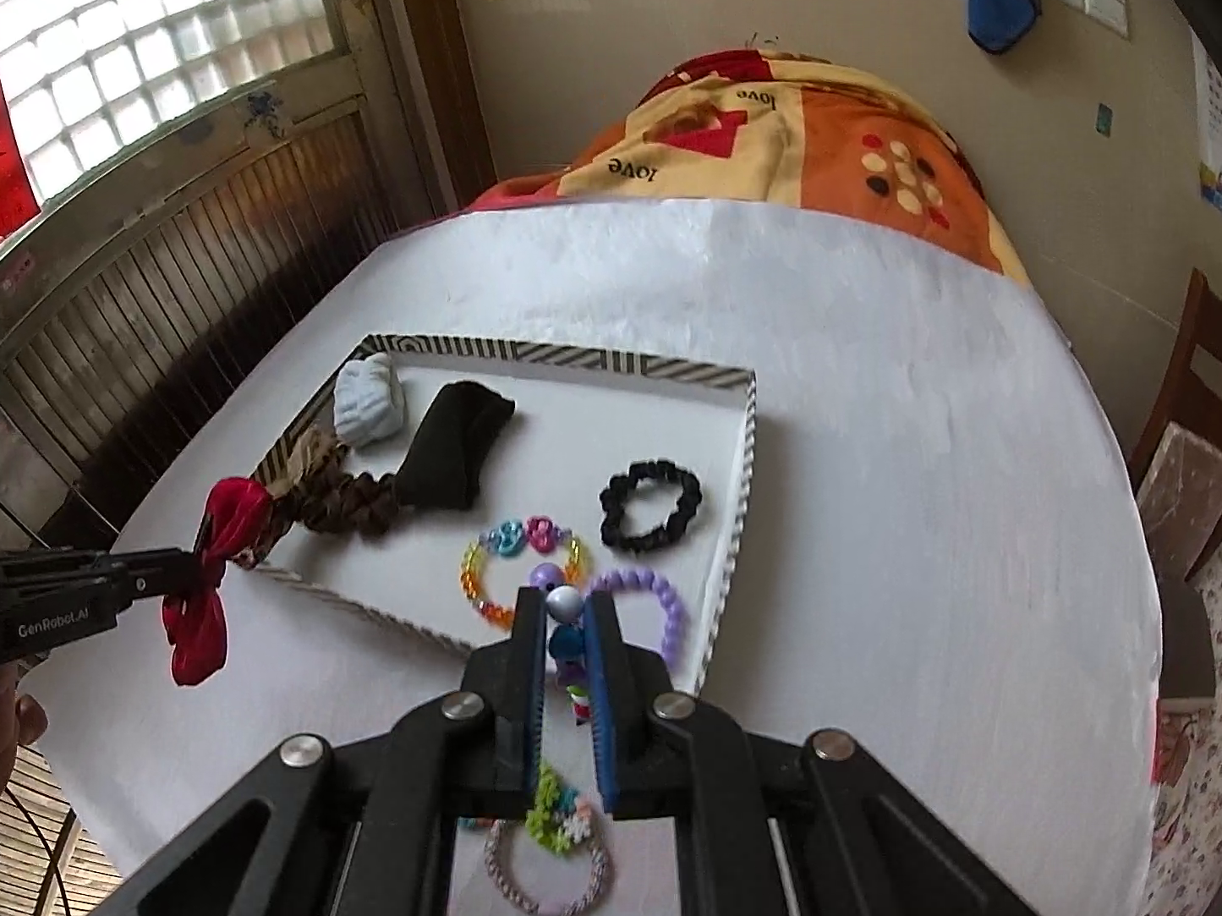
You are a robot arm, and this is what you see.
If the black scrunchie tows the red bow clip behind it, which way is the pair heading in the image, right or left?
Right.

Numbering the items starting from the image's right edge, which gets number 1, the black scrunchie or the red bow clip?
The black scrunchie.

